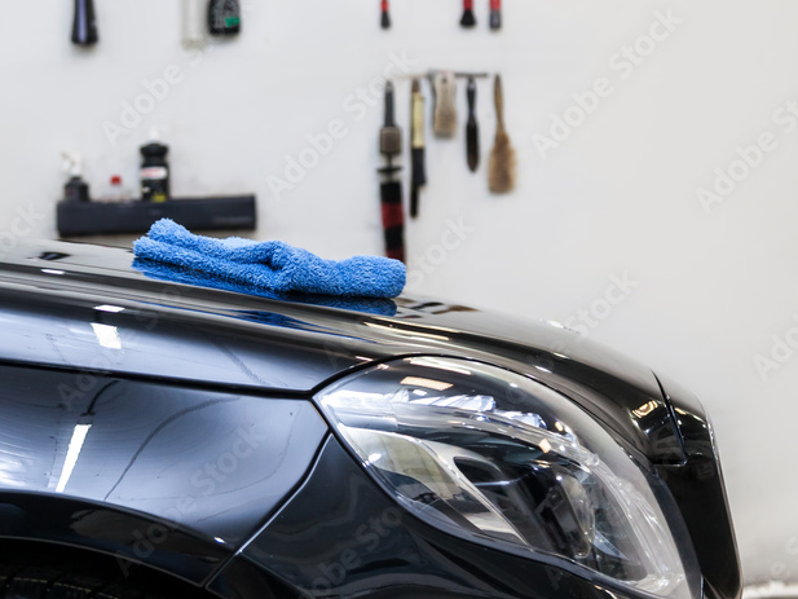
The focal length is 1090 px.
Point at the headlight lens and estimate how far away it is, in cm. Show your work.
Pixel: (515, 471)
Endpoints: (339, 383), (699, 569)
Span in pixels = √((699 − 339)² + (569 − 383)²) = 405 px
Actual span ≈ 41.1 cm
Distance from the camera = focal length × actual span / span in pixels = 1090 × 41.1 / 405 = 110.6 cm
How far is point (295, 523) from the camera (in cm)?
106.6
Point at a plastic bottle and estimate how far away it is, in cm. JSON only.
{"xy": [193, 3], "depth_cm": 256.3}
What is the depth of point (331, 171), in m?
2.603
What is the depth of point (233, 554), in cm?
106.0
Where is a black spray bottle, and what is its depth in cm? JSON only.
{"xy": [224, 4], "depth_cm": 252.7}
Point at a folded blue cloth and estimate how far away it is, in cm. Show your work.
Pixel: (269, 264)
Endpoints: (137, 243), (404, 285)
Span in pixels = √((404 − 137)² + (285 − 243)²) = 270 px
Actual span ≈ 32.5 cm
Distance from the camera = focal length × actual span / span in pixels = 1090 × 32.5 / 270 = 131.2 cm
